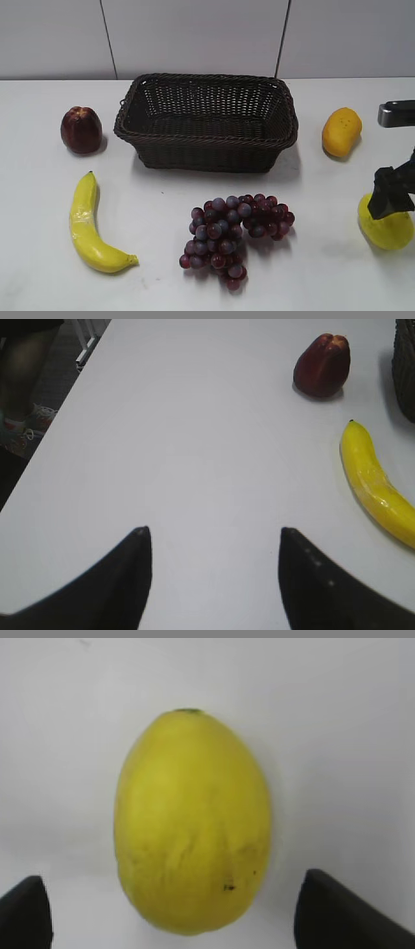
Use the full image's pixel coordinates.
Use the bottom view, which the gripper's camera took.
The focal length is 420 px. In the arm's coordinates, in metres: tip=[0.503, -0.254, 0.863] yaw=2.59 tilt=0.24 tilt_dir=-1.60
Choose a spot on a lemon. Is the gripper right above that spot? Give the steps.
Lemon: pixel (192, 823)
Where the gripper would land: (176, 902)
Error right in the picture ≈ 0.004 m
Error up in the picture ≈ 0.024 m
Picture right, in the arm's axes = (cos(yaw), sin(yaw)) = (cos(2.59), sin(2.59)) = (-0.852, 0.524)
Picture up, in the arm's axes = (-sin(yaw), cos(yaw)) = (-0.524, -0.852)
Move = error right × picture right + error up × picture up = 0.004 × (-0.852, 0.524) + 0.024 × (-0.524, -0.852) = (-0.016, -0.018) m
Target = tip + move = (0.503, -0.254) + (-0.016, -0.018) = (0.487, -0.272) m
Distance to move = √((-0.016)² + (-0.018)²) = 0.024 m
Lined up (within 0.02 m)? 0.024 ≥ 0.02, so no
